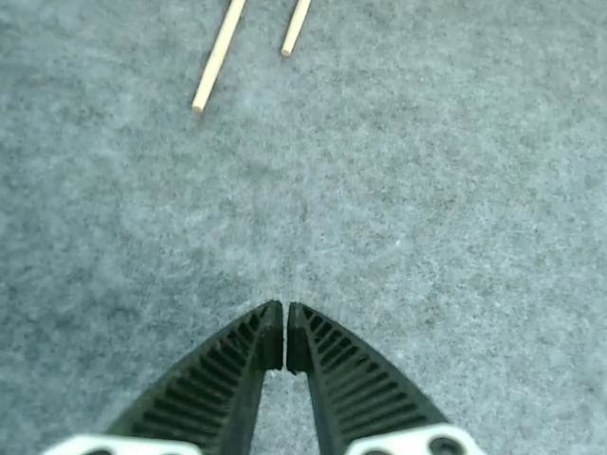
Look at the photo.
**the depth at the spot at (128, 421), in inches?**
3.2in

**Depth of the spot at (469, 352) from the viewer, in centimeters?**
18.0cm

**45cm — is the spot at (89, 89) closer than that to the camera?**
Yes

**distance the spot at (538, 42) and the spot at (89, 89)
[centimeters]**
25.5cm

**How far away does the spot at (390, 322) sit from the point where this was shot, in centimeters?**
17.8cm

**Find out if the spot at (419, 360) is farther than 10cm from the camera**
Yes

